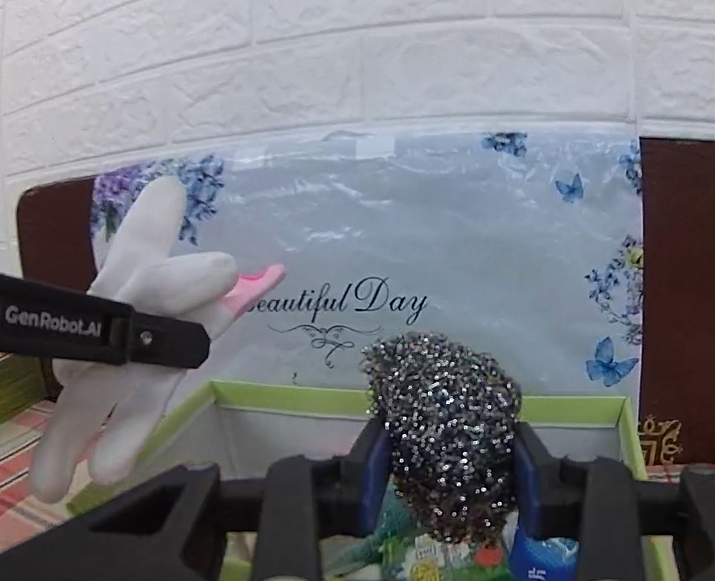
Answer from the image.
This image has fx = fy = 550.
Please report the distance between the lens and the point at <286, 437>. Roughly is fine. 36 cm.
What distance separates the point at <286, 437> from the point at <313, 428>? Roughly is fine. approx 2 cm
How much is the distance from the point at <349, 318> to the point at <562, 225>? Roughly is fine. 17 cm or so.
